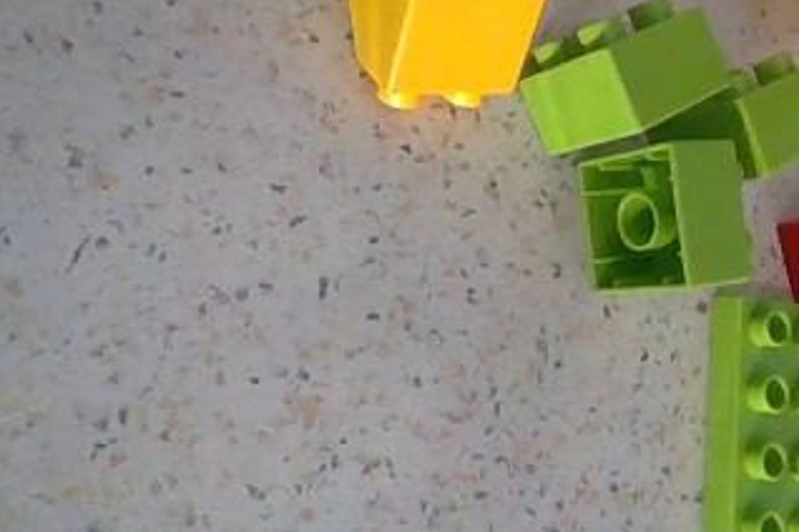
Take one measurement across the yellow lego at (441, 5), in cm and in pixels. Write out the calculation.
True size ~ 4.0 cm
Opposite edges: (347, 5), (543, 5)
Size in pixels = 543 - 347 = 196 px
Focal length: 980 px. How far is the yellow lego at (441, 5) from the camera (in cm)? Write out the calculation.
Distance from the camera = focal length * true size / size in pixels = 980 * 4.0 / 196 = 20.0 cm
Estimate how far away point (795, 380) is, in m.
0.244
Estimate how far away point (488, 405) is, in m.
0.213
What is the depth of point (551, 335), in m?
0.224
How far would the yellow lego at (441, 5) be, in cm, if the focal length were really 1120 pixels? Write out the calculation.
Distance from the camera = focal length * true size / size in pixels = 1120 * 4.0 / 196 = 22.9 cm
